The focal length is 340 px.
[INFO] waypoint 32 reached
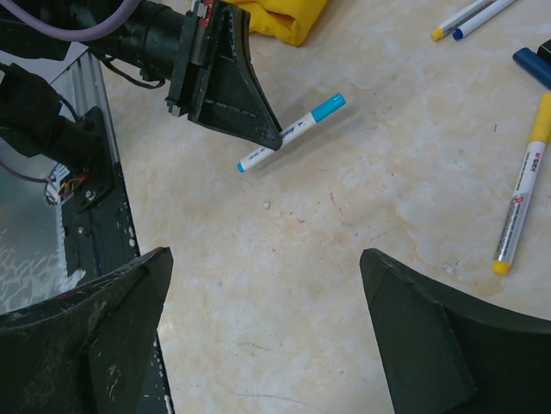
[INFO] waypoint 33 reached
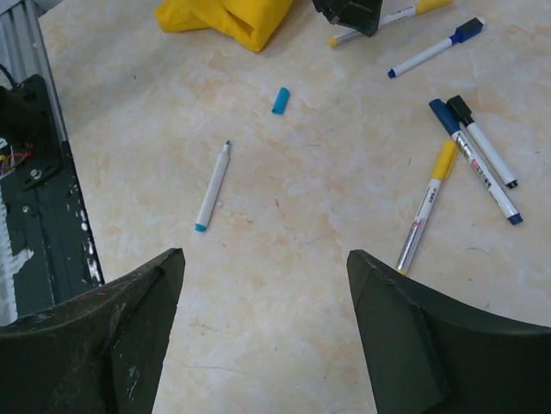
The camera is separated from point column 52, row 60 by 550 millimetres.
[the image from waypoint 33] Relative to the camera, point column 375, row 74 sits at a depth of 376 millimetres.
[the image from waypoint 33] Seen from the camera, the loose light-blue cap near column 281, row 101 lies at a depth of 391 millimetres.
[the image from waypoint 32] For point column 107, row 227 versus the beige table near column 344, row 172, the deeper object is point column 107, row 227.
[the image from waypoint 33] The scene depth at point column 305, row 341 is 313 millimetres.
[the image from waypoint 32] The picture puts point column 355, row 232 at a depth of 287 millimetres.
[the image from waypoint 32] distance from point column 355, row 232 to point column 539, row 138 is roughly 148 millimetres
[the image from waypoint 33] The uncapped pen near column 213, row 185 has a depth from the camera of 381 millimetres.
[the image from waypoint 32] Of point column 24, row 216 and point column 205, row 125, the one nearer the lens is point column 205, row 125.
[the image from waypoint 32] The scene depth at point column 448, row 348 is 79 millimetres.
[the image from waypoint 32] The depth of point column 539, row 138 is 239 millimetres.
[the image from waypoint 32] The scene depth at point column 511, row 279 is 225 millimetres.
